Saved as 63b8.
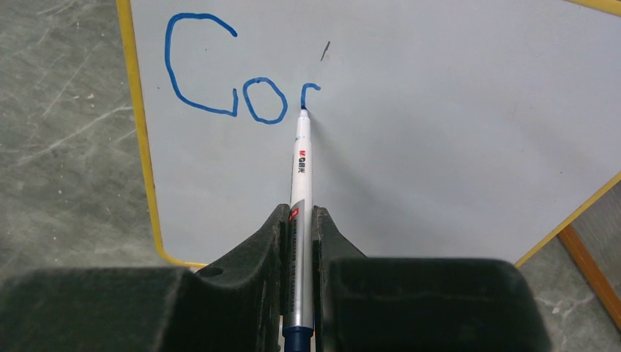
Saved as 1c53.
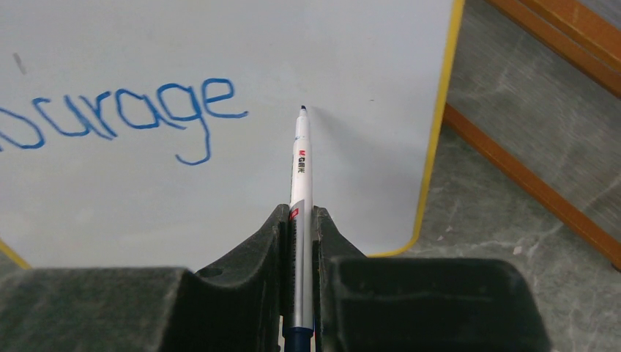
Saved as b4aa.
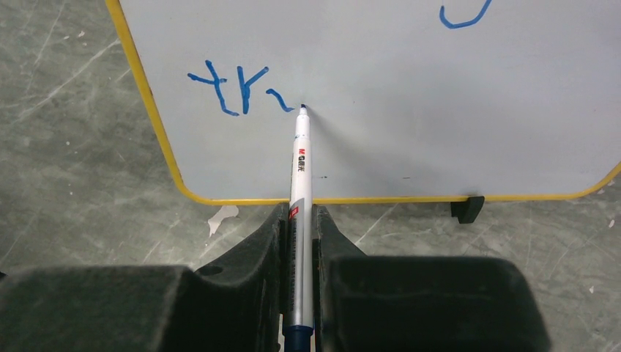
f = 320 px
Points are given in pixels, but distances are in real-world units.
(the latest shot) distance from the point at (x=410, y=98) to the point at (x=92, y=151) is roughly 10.7 inches
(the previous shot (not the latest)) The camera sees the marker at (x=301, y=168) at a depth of 6.0 inches.
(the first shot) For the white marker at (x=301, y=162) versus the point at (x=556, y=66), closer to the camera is the white marker at (x=301, y=162).
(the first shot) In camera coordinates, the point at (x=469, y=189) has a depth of 9.7 inches.
